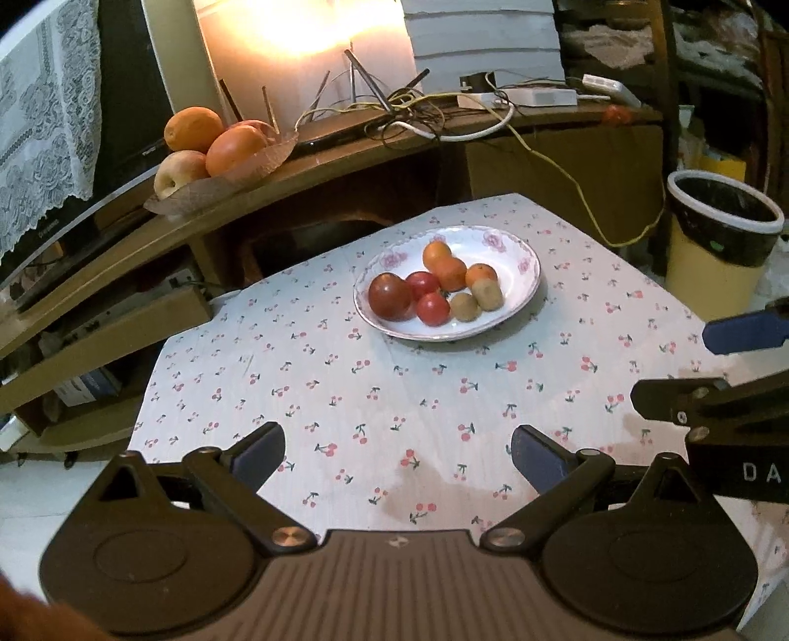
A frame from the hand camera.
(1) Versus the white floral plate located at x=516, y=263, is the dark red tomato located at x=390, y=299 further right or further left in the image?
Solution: Left
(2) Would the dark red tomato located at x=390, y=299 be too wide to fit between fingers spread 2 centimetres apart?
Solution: Yes
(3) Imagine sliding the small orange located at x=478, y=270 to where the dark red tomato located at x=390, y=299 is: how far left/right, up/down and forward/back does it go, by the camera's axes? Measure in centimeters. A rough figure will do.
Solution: Left by 8 centimetres, then down by 3 centimetres, then back by 1 centimetre
